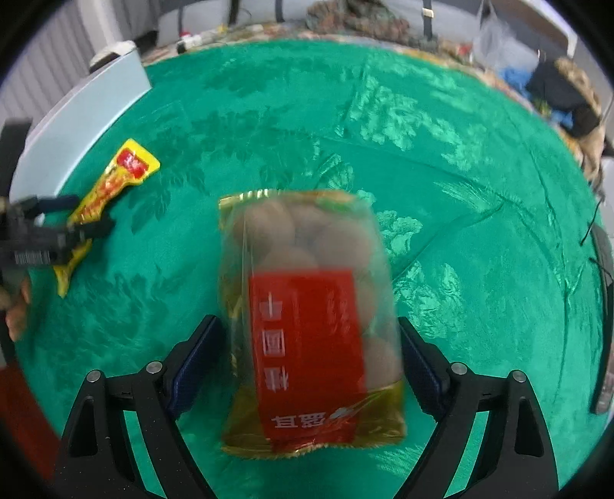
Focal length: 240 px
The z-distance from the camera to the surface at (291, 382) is 0.064 m.
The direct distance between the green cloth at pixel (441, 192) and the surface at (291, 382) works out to 0.163 m.
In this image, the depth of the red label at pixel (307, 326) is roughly 0.071 m.
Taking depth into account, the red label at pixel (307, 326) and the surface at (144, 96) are 0.476 m apart.
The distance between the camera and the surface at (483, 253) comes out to 0.131 m.
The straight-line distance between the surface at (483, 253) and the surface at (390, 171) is 0.092 m.
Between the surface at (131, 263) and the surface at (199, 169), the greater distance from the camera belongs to the surface at (199, 169).
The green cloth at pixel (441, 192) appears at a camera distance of 0.152 m.
